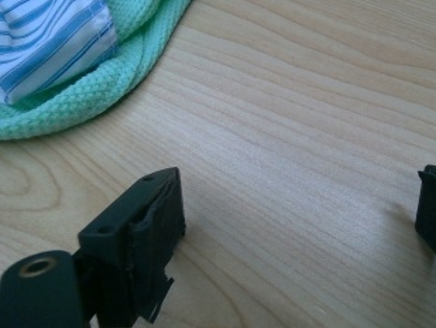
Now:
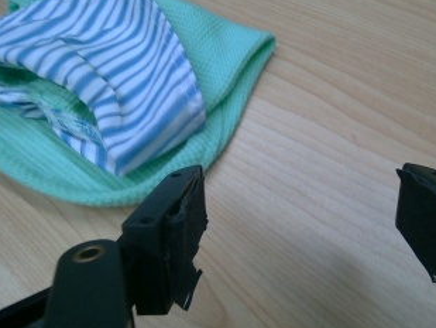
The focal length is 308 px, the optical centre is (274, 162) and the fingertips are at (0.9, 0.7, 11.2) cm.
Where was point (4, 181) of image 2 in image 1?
out of view
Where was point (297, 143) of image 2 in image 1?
[227, 67]
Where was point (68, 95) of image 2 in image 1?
out of view
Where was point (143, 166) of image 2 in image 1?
[38, 89]
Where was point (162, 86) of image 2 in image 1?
[63, 3]
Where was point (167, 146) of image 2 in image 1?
[69, 68]
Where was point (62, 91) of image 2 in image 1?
out of view
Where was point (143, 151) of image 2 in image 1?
[36, 72]
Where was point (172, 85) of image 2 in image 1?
out of view
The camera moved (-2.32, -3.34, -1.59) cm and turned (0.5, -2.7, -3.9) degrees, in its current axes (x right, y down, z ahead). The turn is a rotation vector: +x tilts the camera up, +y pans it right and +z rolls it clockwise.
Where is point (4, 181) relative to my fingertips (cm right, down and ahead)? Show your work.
Match in image 1: out of view, so can't triangulate
Depth by eye ≈ 15.0 cm
Right of the camera ≈ -13.3 cm
Down from the camera ≈ 1.0 cm
From the fingertips = (right, down, depth) - fingertips = (-13.3, 1.0, 15.0) - (0.9, 0.7, 11.2) = (-14.2, 0.3, 3.8) cm
Between the fingers? no
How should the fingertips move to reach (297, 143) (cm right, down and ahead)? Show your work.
Match in image 1: (227, 67)
Lens distortion: small
Without the rotation = (227, 67) rotated by (-0.5, 2.7, 3.9) degrees = (248, 68)
Parallax in y = 68 - 143 = -75 px
Pixels from centre = 68 - 162 = -94 px
Depth = (focal length * move down - pixels from centre * move ahead) / parallax = (308 * (-3.34) - (-94) * (-1.59)) / (-75) = (-1028.72 - 149.46) / (-75) = -1178.18 / (-75) = 15.7 cm
Right of the camera = (x - centre x) * depth / focal length = (297 - 274) * 15.7 / 308 = 1.2 cm
Down from the camera = (y - centre y) * depth / focal length = (143 - 162) * 15.7 / 308 = -1.0 cm
From the fingertips = (right, down, depth) - fingertips = (1.2, -1.0, 15.7) - (0.9, 0.7, 11.2) = (0.3, -1.7, 4.5) cm
Between the fingers? no
